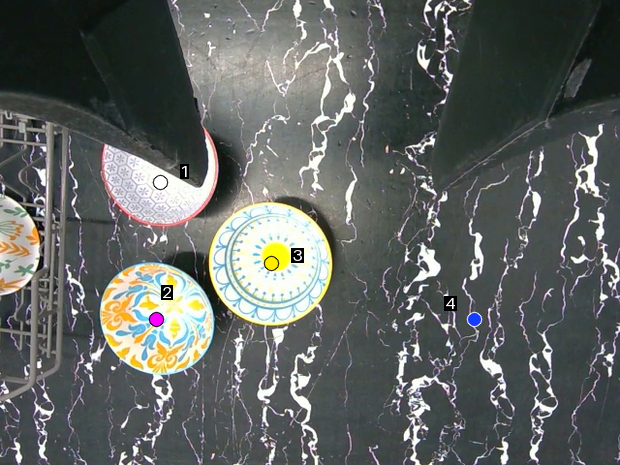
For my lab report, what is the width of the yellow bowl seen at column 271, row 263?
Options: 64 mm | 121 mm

121 mm

